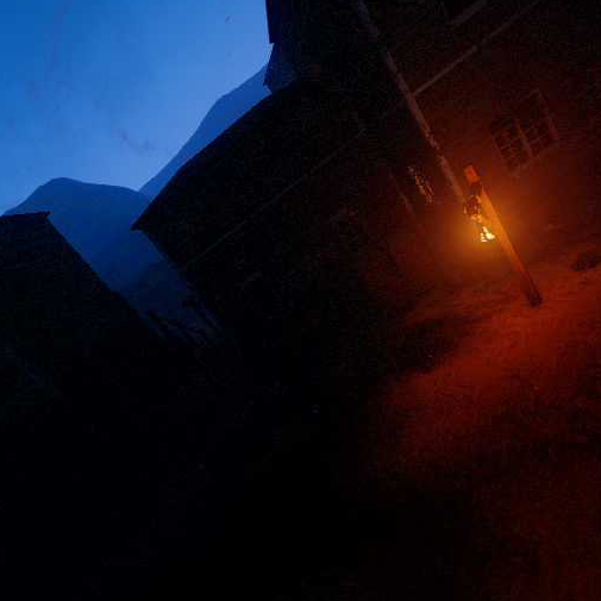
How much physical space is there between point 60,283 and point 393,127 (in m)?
15.1

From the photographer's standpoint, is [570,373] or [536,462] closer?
[536,462]

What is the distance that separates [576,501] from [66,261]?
20.5m

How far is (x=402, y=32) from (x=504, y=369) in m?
8.09

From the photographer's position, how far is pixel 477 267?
10808mm

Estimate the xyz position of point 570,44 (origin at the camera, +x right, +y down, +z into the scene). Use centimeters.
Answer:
(641, -604, 992)

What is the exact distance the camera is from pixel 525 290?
848cm

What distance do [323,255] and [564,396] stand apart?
901 cm

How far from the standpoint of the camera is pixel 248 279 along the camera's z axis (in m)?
14.0

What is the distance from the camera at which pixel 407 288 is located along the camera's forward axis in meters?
12.2

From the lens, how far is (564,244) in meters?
9.94

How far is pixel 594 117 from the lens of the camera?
10.4m

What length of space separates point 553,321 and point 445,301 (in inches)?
134

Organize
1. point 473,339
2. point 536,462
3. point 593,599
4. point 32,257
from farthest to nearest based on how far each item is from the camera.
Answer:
1. point 32,257
2. point 473,339
3. point 536,462
4. point 593,599

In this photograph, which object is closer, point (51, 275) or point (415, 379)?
point (415, 379)

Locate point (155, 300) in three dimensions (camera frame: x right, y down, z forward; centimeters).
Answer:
(-1440, 12, 3705)

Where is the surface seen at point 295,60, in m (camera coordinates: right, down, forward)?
(-0.28, -11.01, 18.52)

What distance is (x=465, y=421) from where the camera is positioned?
6.91 meters

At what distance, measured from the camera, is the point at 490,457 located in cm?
600

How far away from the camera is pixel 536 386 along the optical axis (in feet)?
22.0

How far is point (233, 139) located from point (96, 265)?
63.4 meters

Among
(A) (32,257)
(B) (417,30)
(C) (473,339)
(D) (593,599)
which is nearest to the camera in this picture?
(D) (593,599)
